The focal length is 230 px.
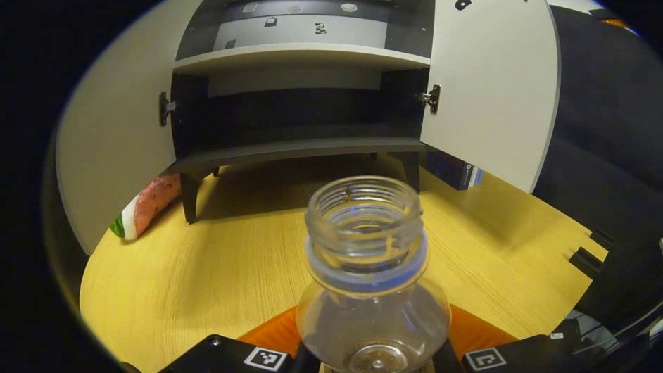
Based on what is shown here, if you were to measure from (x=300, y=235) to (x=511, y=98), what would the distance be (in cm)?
38.0

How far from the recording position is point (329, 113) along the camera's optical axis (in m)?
0.58

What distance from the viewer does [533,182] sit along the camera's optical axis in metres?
0.19

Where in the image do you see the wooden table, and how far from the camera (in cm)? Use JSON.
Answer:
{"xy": [222, 264], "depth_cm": 28.4}

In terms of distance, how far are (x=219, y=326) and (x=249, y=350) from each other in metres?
0.19

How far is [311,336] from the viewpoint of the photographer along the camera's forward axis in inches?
3.09

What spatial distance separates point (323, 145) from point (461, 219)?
12.08 inches

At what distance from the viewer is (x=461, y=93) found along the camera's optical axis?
28.1 cm

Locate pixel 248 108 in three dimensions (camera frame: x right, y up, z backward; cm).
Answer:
(-22.1, 22.7, -52.5)

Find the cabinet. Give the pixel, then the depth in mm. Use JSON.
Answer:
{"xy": [300, 60], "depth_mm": 390}

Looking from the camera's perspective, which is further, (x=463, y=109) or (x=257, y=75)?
(x=257, y=75)

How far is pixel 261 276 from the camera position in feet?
0.88

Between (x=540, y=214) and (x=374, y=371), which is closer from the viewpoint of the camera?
(x=374, y=371)

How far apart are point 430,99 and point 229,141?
397 millimetres

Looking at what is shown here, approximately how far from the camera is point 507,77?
194mm

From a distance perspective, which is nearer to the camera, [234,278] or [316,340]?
[316,340]

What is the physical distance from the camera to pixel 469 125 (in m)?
0.28

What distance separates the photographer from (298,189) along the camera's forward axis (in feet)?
1.61

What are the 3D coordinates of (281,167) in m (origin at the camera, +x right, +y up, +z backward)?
(-0.137, 0.059, -0.607)
